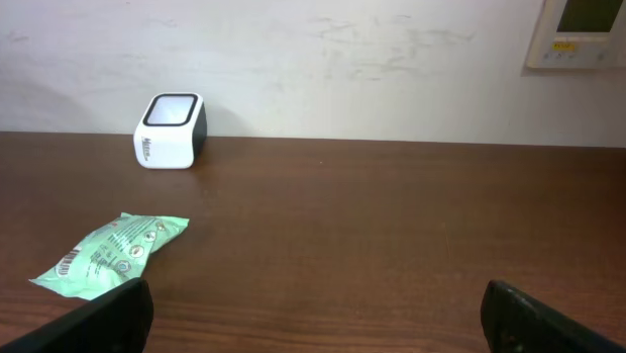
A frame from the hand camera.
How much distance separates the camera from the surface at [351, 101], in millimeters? Roughly 588 mm.
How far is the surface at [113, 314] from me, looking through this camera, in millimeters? Roughly 78 mm.
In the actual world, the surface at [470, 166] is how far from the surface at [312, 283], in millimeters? Roughly 356 mm.
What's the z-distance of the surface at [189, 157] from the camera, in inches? Roughly 20.0 in.
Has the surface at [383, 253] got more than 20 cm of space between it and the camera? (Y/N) Y.
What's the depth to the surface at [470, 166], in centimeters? Roughly 53.5 cm.
